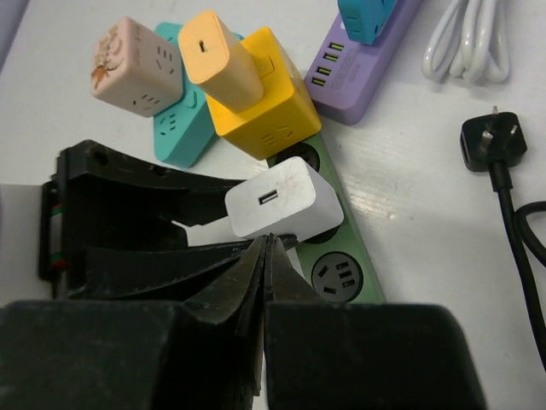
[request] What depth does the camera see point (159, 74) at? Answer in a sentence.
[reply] Along the camera's viewing axis, point (159, 74) is 28.1 centimeters out.
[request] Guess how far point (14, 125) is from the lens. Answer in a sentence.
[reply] The camera sees point (14, 125) at a depth of 46.9 centimeters.
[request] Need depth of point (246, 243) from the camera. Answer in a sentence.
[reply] The distance from the camera to point (246, 243) is 19.3 centimeters.
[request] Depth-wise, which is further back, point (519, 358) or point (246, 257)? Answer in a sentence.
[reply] In this photo, of point (519, 358) and point (246, 257), the more distant one is point (519, 358).
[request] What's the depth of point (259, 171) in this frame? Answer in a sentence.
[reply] In camera coordinates, point (259, 171) has a depth of 30.6 centimeters.
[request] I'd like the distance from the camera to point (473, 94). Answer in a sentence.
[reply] From where the picture was taken, point (473, 94) is about 24.8 centimeters away.
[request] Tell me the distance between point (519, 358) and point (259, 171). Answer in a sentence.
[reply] In the real scene, point (519, 358) and point (259, 171) are separated by 23.3 centimeters, point to point.
